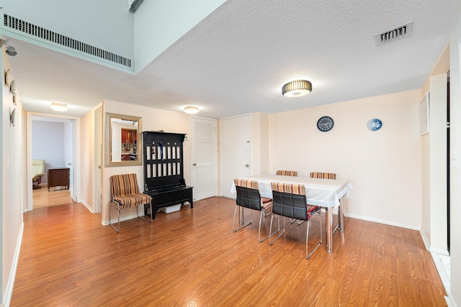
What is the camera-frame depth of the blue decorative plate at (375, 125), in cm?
342.6
